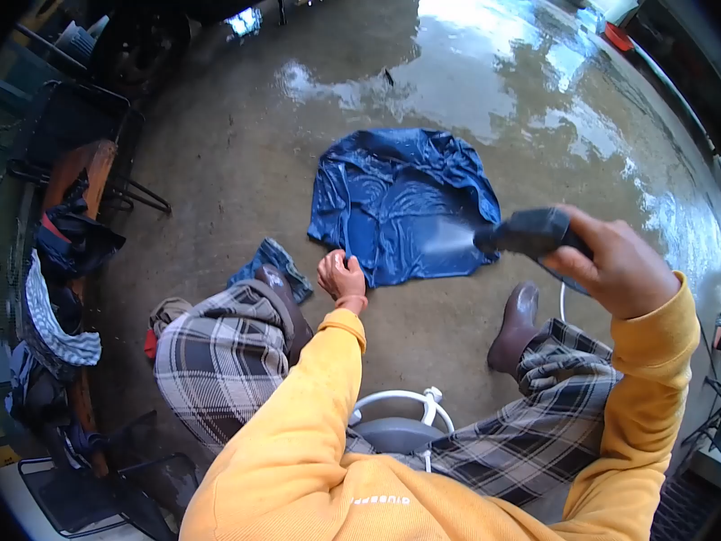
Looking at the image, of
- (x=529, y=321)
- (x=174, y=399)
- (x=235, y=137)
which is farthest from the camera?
(x=235, y=137)

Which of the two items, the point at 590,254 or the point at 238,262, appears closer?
the point at 590,254

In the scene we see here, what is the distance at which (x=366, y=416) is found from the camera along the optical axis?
0.662 meters

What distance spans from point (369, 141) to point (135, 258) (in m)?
0.911

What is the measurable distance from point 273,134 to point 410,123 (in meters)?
0.425

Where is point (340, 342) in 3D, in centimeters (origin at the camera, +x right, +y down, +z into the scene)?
(-3.1, 11.5, 43.1)

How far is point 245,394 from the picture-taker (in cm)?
27.5

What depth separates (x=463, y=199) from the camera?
0.691m

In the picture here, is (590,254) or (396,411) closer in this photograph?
(590,254)

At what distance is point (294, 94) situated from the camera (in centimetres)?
78.9

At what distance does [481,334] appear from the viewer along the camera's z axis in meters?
0.657

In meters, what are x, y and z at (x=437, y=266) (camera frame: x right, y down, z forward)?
(0.193, -0.011, 0.682)

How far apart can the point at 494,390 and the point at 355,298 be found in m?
0.458

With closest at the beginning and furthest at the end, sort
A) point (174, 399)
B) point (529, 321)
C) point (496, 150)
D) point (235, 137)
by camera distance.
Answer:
point (174, 399), point (529, 321), point (496, 150), point (235, 137)

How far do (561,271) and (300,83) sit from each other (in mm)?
983

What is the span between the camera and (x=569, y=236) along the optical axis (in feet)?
0.557

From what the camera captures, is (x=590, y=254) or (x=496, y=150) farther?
(x=496, y=150)

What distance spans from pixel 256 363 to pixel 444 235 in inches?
21.65

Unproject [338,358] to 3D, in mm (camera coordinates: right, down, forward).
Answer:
(-34, 131, 400)

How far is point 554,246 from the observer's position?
0.169 meters

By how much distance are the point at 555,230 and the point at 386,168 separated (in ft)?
2.046

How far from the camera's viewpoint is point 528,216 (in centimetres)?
18.9

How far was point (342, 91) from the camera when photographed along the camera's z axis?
77.8 cm
